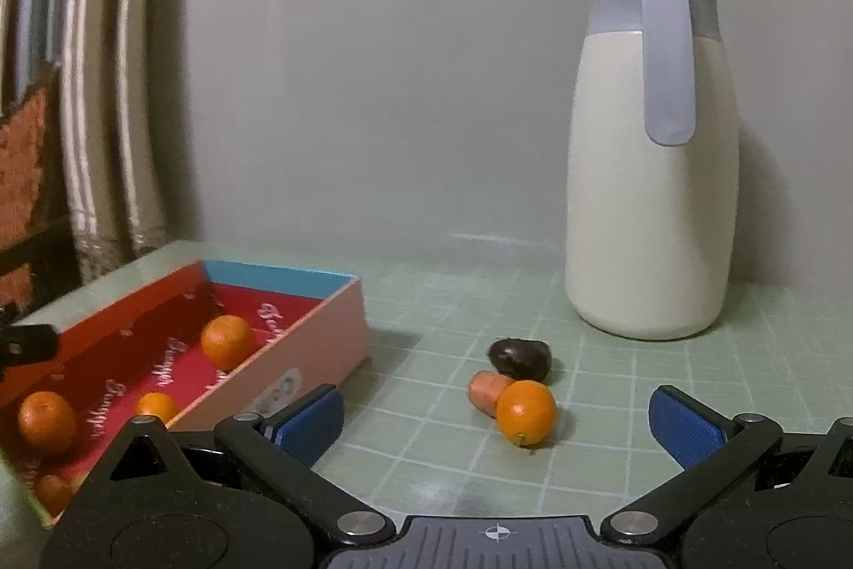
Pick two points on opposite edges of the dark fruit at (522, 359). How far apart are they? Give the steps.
Physical size ≈ 3.7 cm
Endpoints: (488, 357), (551, 362)
Size in the image = √((551 - 488)² + (362 - 357)²) = 63 px
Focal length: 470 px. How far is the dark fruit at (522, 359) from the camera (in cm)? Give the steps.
Distance = focal length · physical size / size in the image = 470 · 3.7 / 63 = 27.6 cm
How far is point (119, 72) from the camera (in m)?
0.482
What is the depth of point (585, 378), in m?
0.282
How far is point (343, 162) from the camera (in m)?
0.526
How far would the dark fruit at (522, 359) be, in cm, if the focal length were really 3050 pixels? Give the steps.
Distance = focal length · physical size / size in the image = 3050 · 3.7 / 63 = 179.1 cm
